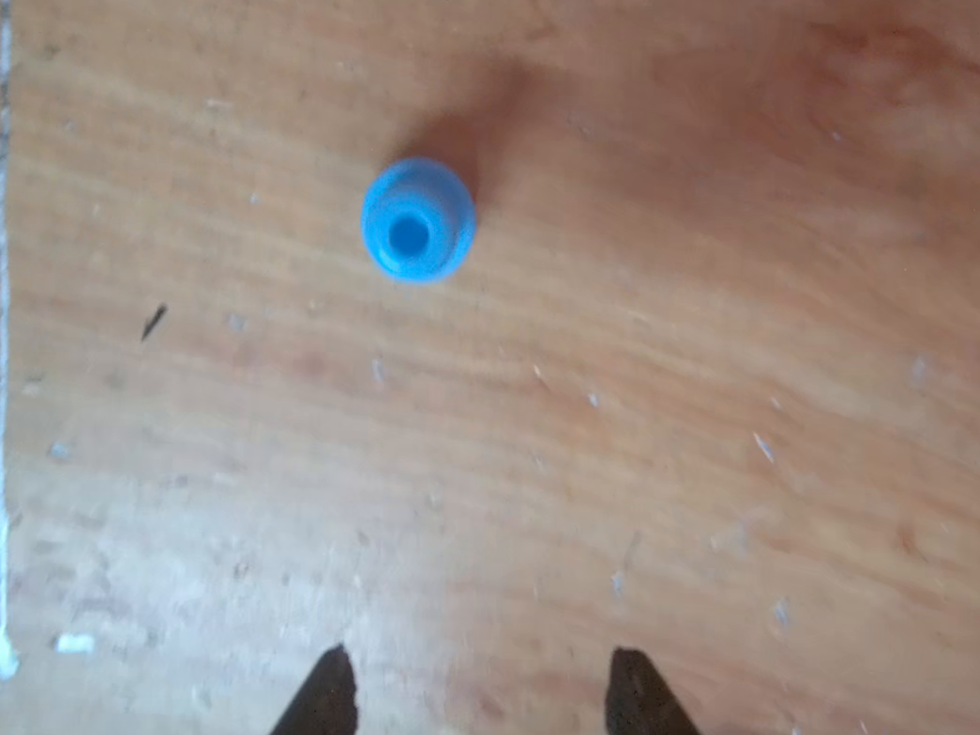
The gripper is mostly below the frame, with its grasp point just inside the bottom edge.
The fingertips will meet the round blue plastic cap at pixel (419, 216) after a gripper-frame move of 1.4 centimeters to the left, 5.2 centimeters up and 5.4 centimeters forward.
